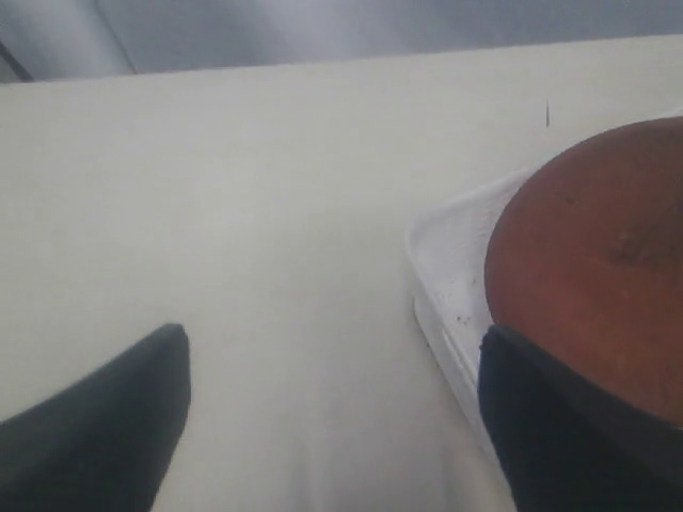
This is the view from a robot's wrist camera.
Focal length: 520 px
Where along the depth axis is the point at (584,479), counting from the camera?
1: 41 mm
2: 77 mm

2

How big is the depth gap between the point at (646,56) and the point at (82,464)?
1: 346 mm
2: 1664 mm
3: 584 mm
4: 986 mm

1

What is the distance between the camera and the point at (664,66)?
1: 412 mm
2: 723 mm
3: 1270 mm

1

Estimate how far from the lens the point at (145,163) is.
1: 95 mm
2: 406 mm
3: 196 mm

2

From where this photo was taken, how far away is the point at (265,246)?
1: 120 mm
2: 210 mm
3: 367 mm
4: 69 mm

3

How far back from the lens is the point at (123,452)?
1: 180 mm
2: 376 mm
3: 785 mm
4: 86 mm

4

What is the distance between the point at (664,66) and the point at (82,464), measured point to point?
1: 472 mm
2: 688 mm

1

